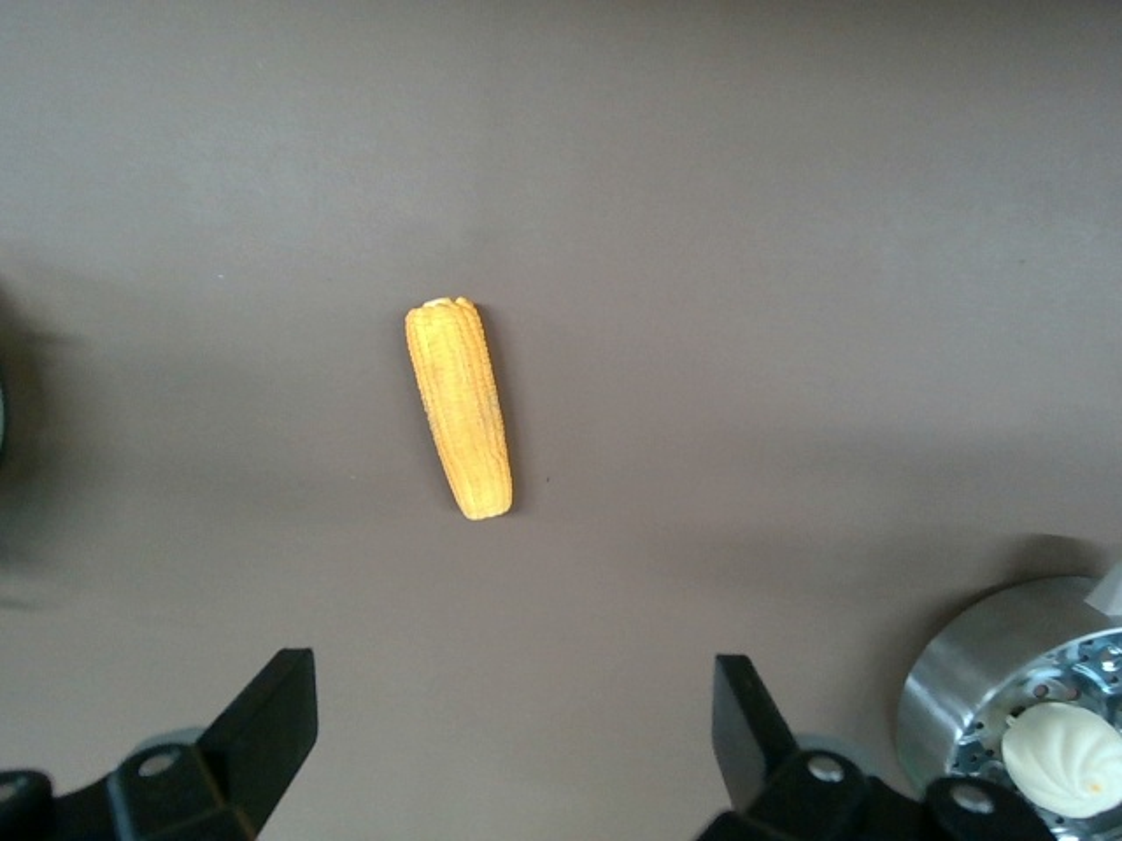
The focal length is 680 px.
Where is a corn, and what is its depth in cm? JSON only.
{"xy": [461, 430], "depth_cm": 45.6}
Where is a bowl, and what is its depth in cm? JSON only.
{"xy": [989, 692], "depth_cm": 43.2}
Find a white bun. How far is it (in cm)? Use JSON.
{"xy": [1065, 754], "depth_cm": 47.8}
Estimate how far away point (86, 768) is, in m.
0.58
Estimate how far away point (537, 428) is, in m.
0.50
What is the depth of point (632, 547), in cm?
51.1
